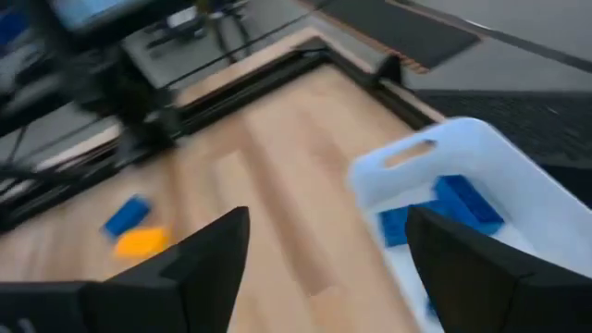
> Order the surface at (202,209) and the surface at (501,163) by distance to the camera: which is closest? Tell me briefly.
Going with the surface at (501,163).
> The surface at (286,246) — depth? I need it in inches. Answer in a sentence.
Its depth is about 13.5 inches.
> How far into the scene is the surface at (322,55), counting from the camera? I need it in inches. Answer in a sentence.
I'd estimate 22.1 inches.
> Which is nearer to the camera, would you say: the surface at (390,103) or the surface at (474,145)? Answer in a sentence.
That's the surface at (474,145).
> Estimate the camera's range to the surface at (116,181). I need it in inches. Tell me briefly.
Roughly 20.2 inches.
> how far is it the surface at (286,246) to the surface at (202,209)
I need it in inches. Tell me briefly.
Close to 5.7 inches.
